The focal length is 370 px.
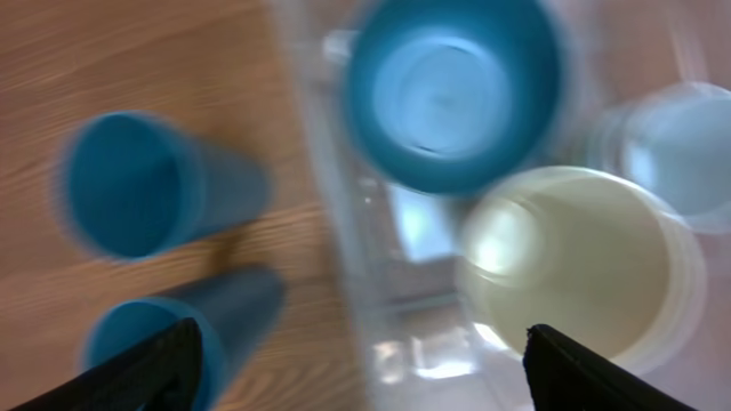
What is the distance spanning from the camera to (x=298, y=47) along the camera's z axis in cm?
37.2

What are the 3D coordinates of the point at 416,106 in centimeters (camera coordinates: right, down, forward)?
(4.4, -9.1, 33.7)

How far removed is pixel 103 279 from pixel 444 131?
39.5cm

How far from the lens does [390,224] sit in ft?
1.220

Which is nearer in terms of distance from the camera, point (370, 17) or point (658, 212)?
point (658, 212)

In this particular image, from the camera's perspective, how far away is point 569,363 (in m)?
0.076

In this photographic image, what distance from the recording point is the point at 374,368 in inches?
14.99

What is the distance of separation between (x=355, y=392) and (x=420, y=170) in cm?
24.0

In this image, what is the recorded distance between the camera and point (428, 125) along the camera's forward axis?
13.27 inches

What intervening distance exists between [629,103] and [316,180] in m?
0.308

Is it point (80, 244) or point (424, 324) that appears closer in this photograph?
point (424, 324)

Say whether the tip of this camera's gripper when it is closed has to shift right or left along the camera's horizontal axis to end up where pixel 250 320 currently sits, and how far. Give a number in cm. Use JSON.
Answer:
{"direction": "left", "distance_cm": 9.0}

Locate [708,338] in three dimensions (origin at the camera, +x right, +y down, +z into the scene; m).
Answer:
(0.324, 0.125, 0.349)

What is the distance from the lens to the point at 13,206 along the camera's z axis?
0.410 m

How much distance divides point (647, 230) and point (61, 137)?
526mm

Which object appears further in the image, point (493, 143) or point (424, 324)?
point (424, 324)

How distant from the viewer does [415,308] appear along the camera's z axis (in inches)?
14.71

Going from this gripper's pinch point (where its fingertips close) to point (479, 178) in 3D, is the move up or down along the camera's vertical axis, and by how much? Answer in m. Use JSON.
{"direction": "up", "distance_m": 0.056}

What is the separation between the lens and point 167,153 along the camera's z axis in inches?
11.63

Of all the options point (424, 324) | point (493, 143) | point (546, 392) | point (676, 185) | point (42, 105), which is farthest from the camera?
point (42, 105)

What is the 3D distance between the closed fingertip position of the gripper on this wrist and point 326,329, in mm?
306

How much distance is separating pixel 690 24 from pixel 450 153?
25.2 cm

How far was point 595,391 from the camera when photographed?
6.7 centimetres

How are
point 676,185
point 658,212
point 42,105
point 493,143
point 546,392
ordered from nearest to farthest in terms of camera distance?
point 546,392 < point 658,212 < point 676,185 < point 493,143 < point 42,105

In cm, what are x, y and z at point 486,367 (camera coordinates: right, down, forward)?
(11.9, 16.0, 37.0)

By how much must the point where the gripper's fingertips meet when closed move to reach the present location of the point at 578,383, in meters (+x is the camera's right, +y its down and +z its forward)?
(0.043, 0.001, -0.022)

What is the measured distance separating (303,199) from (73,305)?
28.9cm
